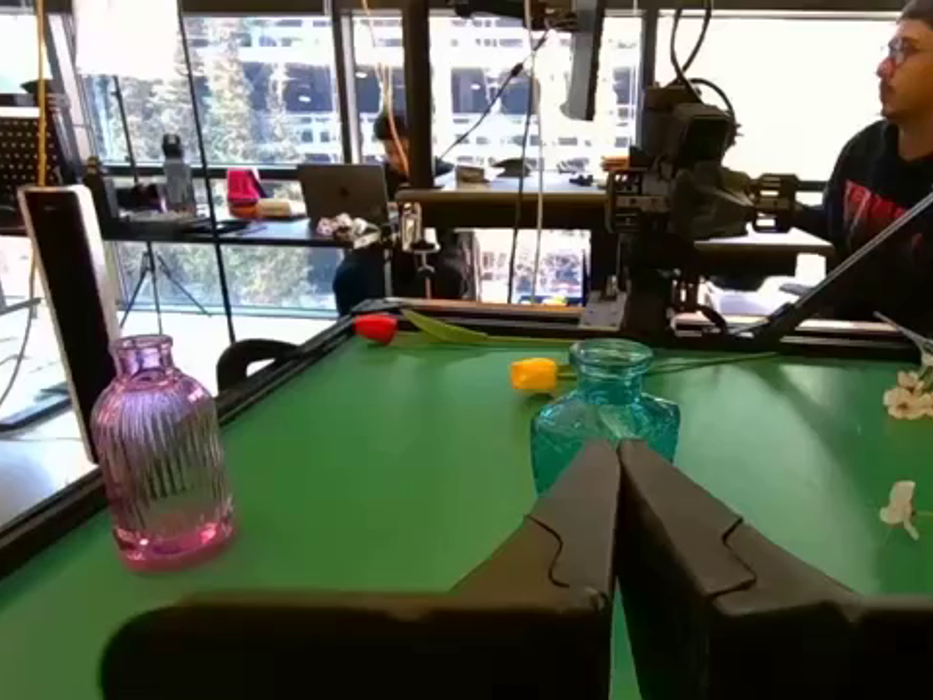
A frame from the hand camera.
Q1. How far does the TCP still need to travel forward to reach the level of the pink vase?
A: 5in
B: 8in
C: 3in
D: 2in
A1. B

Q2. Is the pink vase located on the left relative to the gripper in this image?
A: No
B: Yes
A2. B

